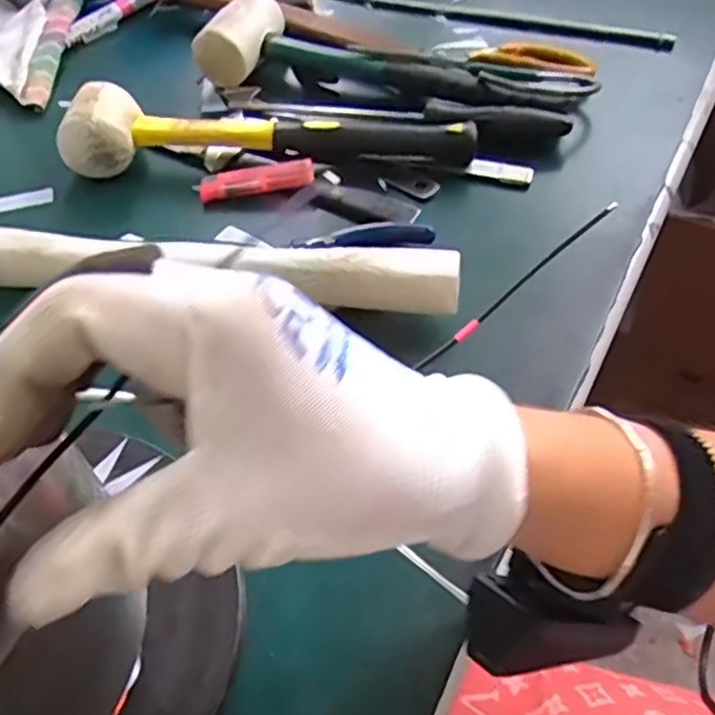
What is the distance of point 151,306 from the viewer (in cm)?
16.8

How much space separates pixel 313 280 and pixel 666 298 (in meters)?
0.78

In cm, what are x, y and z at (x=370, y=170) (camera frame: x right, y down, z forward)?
(0.9, -13.2, 51.1)

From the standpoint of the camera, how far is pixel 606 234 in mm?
479

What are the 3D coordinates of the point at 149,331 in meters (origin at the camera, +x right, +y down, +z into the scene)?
(-0.048, -0.006, 0.168)

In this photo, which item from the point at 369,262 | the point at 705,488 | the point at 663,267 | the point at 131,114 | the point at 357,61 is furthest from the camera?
the point at 663,267

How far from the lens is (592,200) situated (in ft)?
1.67

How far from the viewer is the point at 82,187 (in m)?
0.52

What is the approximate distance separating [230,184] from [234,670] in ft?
1.04

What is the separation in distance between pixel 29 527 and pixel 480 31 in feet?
1.86

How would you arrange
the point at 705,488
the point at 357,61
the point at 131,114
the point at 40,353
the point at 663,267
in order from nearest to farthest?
the point at 40,353, the point at 705,488, the point at 131,114, the point at 357,61, the point at 663,267

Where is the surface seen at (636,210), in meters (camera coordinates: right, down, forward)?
(0.190, -0.100, 0.494)

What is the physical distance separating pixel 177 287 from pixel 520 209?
14.62 inches

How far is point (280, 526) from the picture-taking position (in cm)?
17.5

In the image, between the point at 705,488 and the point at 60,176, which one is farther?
the point at 60,176

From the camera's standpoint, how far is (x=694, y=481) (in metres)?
0.25

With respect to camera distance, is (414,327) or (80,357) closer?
(80,357)

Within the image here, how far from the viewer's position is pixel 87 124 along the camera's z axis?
1.589 ft

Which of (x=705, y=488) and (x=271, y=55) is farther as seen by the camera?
(x=271, y=55)

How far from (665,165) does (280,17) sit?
320 millimetres

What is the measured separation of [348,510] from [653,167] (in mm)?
455

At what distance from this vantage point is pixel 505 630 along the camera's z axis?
0.27m

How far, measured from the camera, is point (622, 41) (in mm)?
601
